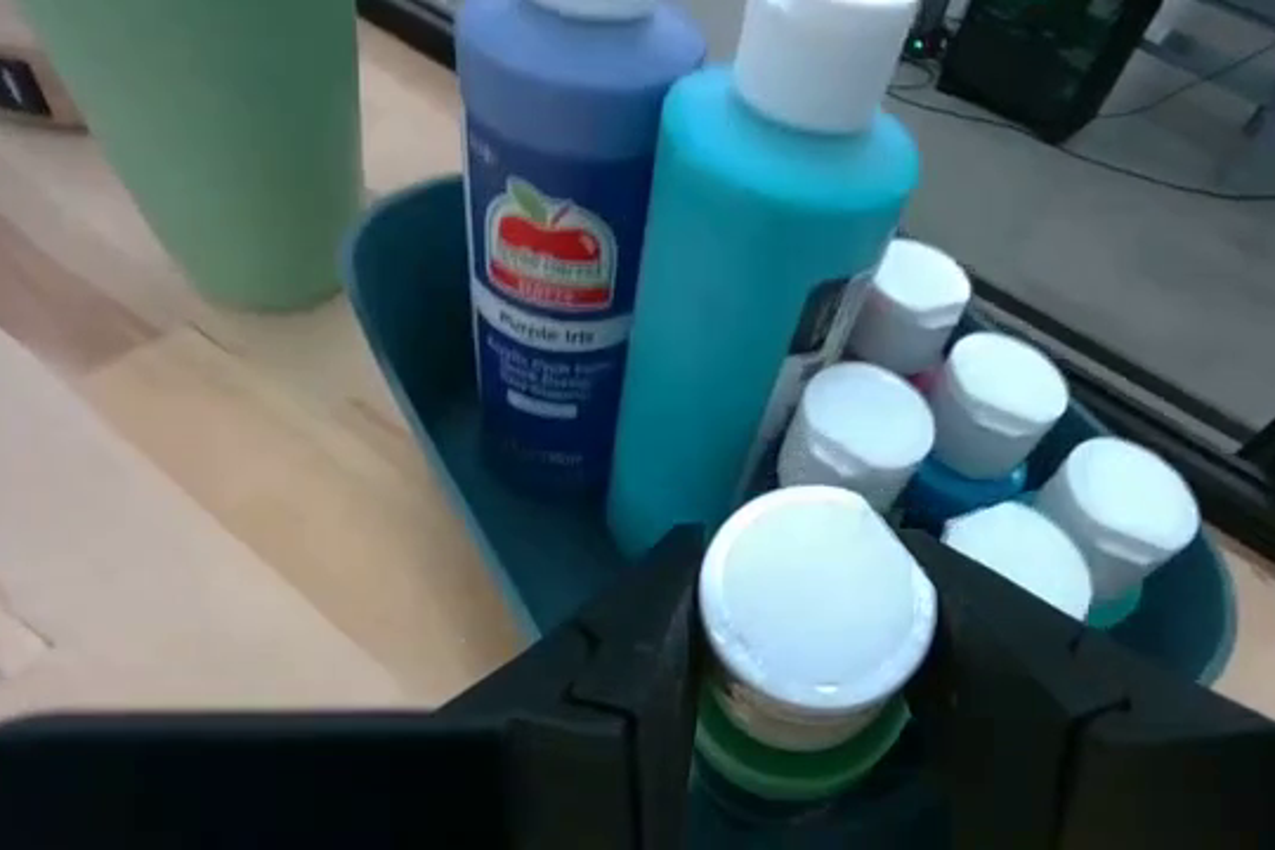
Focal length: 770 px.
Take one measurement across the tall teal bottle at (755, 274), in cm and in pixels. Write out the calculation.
Actual size ≈ 4.4 cm
Endpoints: (644, 259), (864, 290)
Size in pixels = √((864 − 644)² + (290 − 259)²) = 222 px
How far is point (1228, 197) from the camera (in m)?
2.56
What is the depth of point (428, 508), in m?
0.23
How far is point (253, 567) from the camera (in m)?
0.21
